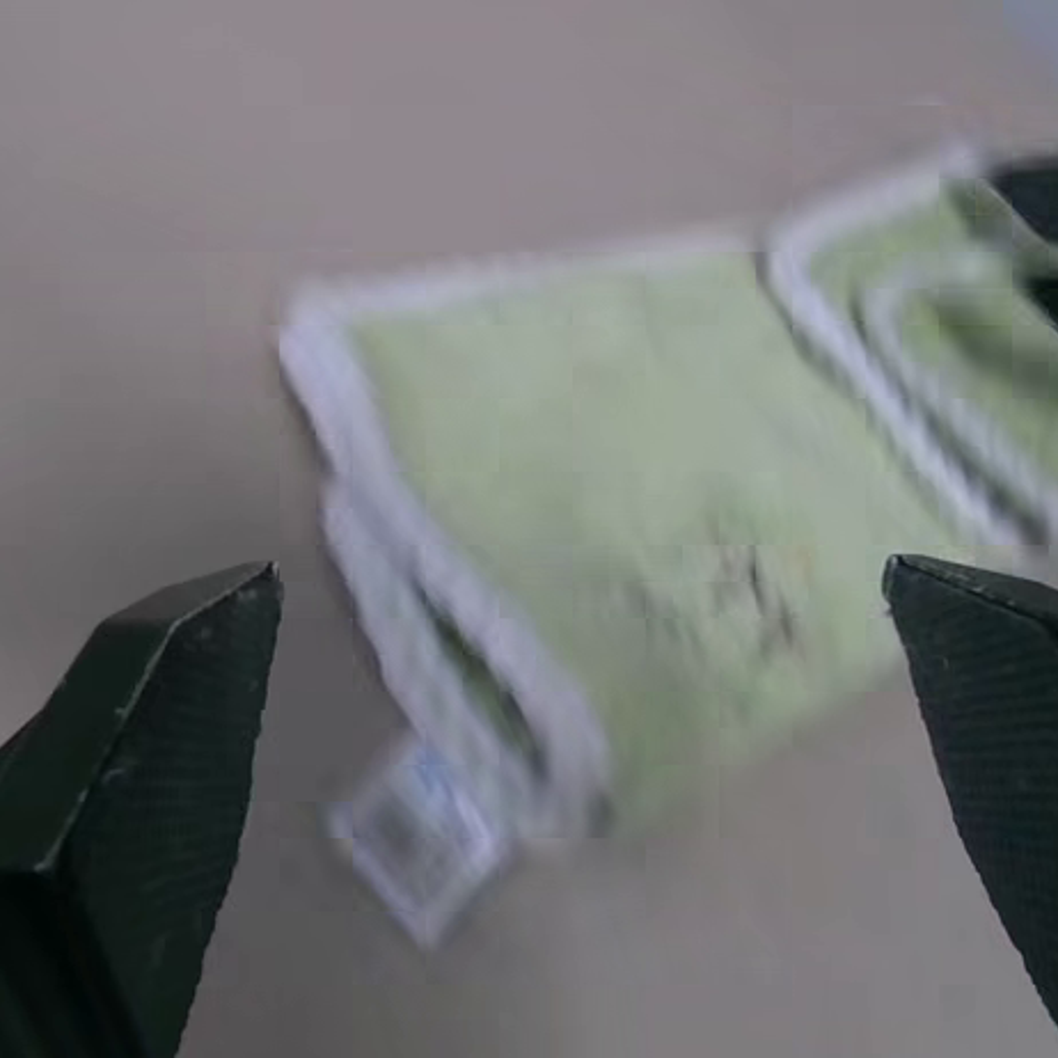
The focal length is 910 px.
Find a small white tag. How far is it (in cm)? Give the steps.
Location: (415, 830)
Edges: (368, 780), (472, 899)
Apparent span = √((472 − 368)² + (899 − 780)²) = 158 px
Physical span ≈ 2.6 cm
Depth = focal length × physical span ÷ apparent span = 910 × 2.6 ÷ 158 = 15.0 cm
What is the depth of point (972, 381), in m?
0.253
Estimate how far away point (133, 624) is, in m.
0.075
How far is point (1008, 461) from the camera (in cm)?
24.2
